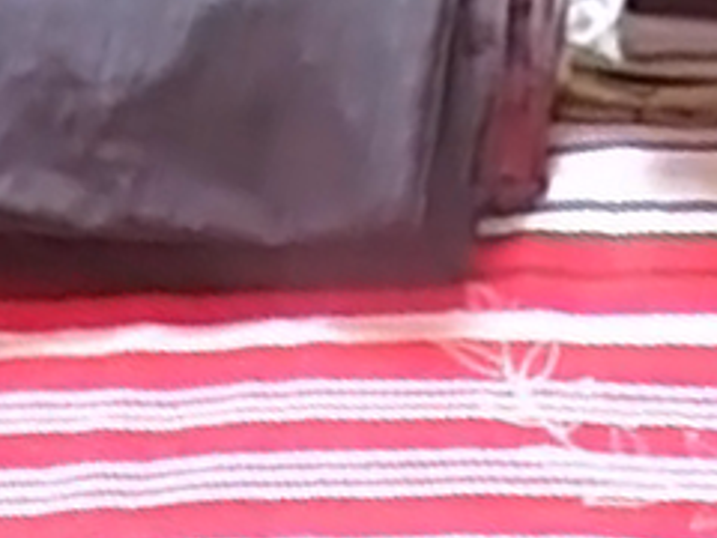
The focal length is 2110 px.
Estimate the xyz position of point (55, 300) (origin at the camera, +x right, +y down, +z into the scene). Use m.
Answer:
(-0.115, 0.012, 0.796)

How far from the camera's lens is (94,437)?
0.737 m

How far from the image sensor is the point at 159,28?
2.736 feet

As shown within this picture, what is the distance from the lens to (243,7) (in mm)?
834

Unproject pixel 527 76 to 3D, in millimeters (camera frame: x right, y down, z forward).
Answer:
(67, -77, 849)

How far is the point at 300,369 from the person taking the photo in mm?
760

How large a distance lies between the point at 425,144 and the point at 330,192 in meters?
0.040

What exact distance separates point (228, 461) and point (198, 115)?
0.516 ft

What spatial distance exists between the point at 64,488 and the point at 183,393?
5.9cm

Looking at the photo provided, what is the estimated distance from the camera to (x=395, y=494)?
698 millimetres

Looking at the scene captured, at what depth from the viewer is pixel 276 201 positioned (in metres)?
0.792

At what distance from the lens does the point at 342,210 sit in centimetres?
78.2

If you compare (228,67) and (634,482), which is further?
(228,67)

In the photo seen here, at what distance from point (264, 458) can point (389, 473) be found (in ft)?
0.146

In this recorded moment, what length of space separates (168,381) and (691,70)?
0.258 metres

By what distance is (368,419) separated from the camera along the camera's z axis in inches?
28.60

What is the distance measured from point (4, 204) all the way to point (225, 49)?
0.106 m

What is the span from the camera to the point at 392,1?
0.813 meters

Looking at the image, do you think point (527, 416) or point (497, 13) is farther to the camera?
point (497, 13)

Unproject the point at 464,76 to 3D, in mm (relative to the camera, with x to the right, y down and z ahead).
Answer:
(40, -74, 813)

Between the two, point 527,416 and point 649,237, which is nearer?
point 527,416
